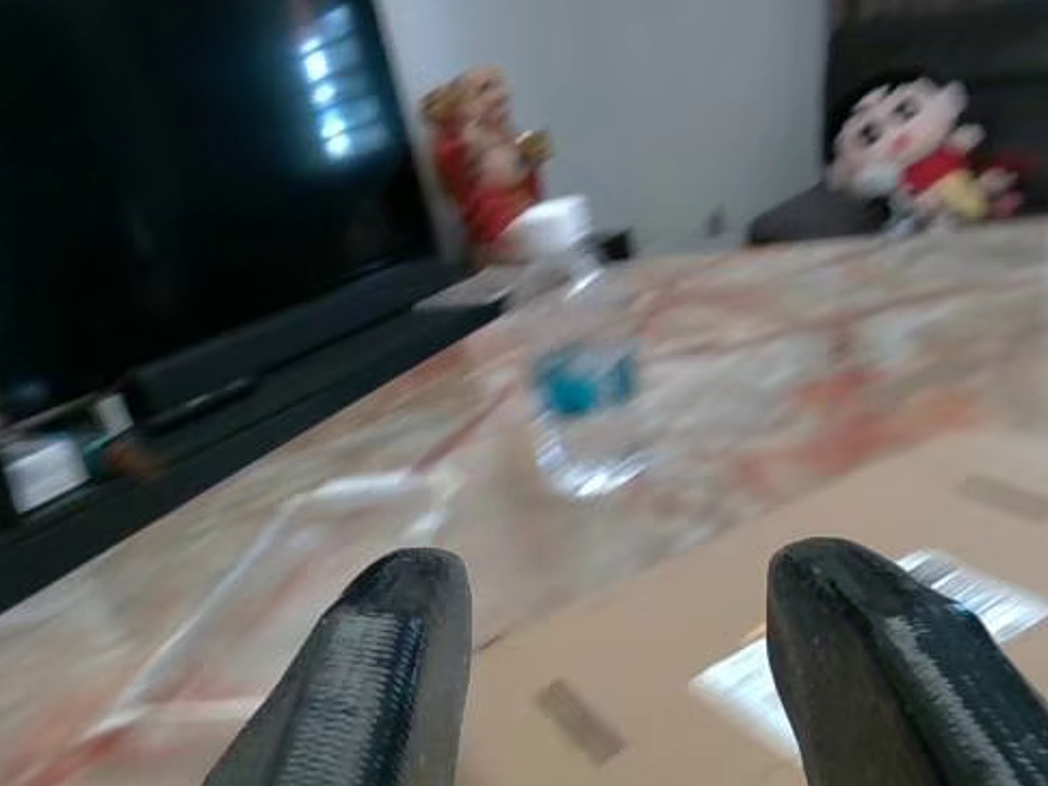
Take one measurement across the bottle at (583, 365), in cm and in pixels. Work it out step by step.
True size ≈ 13.9 cm
Edge pixels: (559, 201), (603, 494)
Apparent size = √((603 - 559)² + (494 - 201)²) = 296 px
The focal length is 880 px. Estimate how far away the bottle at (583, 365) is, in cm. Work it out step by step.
Distance = focal length · true size / apparent size = 880 · 13.9 / 296 = 41.3 cm
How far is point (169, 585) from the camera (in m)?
0.450
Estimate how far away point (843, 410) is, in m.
0.474
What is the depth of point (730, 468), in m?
0.434
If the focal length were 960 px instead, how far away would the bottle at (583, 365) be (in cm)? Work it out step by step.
Distance = focal length · true size / apparent size = 960 · 13.9 / 296 = 45.1 cm
